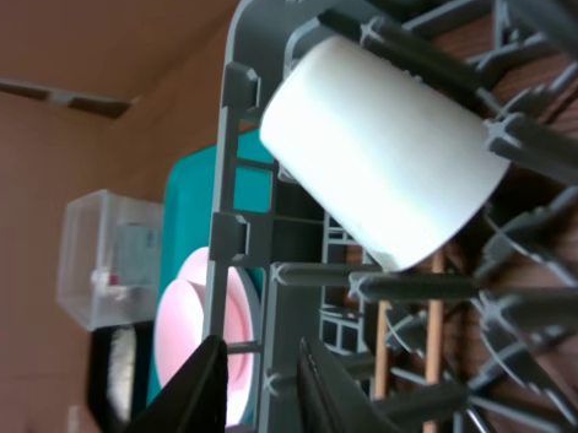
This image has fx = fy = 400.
Relative to my gripper, is the teal tray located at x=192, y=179 on the left or the right?
(A) left (B) right
-> (A)
What's the distance from my viewpoint to the teal tray?
(A) 522 mm (B) 1123 mm
-> (A)
